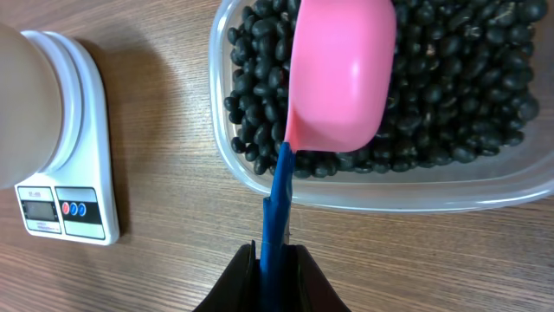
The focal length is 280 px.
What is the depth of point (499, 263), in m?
0.164
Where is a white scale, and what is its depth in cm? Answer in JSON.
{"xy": [66, 194], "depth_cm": 29.1}
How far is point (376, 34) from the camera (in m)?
0.100
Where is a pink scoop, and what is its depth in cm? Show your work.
Position in the image: (344, 33)
Edges: (291, 71), (388, 78)
Size in the image = √((388 − 291)² + (78 − 71)²) = 97 px
Physical size ≈ 3.7 cm
Depth = focal length × physical size / size in the image = 280 × 3.7 / 97 = 10.7 cm
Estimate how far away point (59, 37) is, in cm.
27.2
